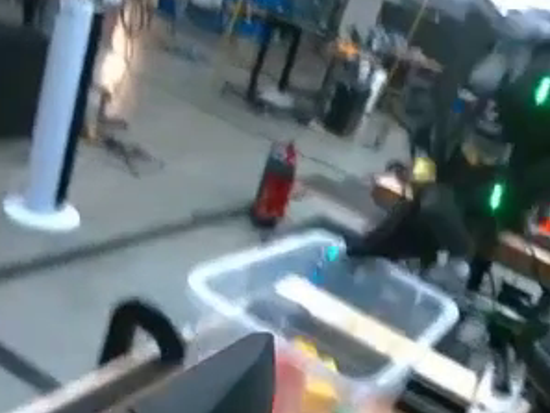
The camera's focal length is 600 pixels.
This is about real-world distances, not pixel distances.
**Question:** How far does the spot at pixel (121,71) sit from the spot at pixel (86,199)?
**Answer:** roughly 204.6 cm

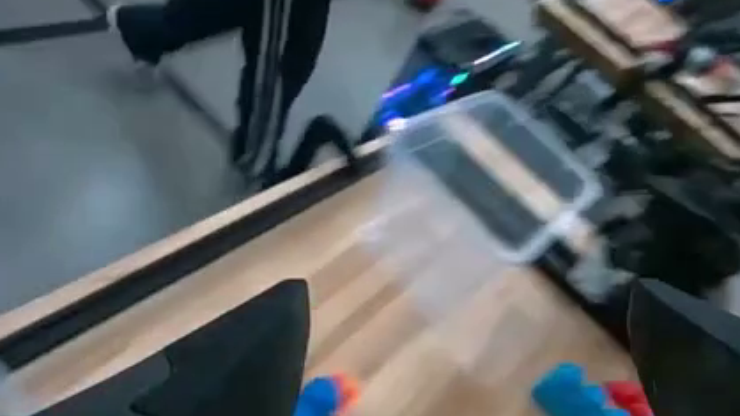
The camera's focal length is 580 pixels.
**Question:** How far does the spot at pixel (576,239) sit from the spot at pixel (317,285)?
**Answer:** roughly 42.8 cm

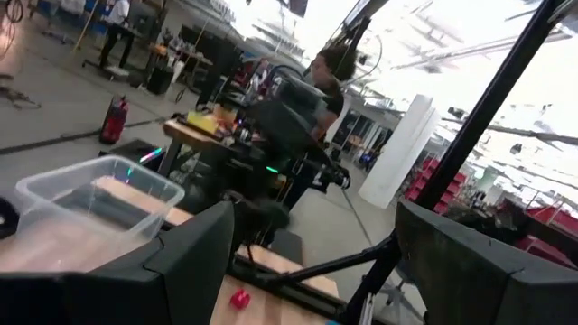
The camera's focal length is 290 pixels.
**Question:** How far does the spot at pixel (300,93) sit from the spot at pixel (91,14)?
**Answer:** roughly 646.8 cm

